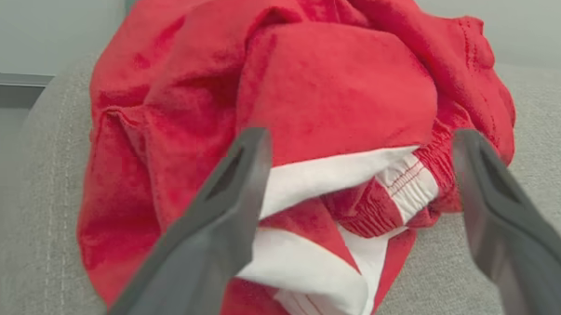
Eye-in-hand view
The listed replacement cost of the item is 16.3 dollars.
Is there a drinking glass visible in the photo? No, there is no drinking glass visible in the photo.
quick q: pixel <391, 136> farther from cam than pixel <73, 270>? No
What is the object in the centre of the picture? It is a crumpled red and white garment.
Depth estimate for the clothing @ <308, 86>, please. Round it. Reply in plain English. 6 inches, roughly.
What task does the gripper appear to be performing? The gripper appears to be reaching down to pick up or handle a crumpled piece of fabric.
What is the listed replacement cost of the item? 16.3 dollars.
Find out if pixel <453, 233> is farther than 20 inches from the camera No
